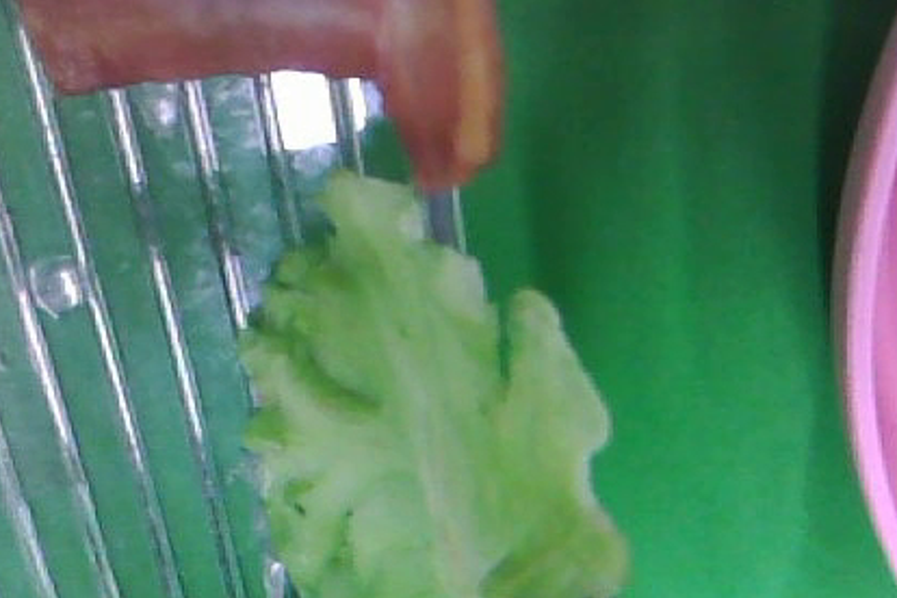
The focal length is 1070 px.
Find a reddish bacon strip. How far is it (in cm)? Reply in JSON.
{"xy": [126, 3], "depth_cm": 14.8}
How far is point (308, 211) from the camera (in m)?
0.169
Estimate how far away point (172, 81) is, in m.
0.153
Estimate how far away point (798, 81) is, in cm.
16.6
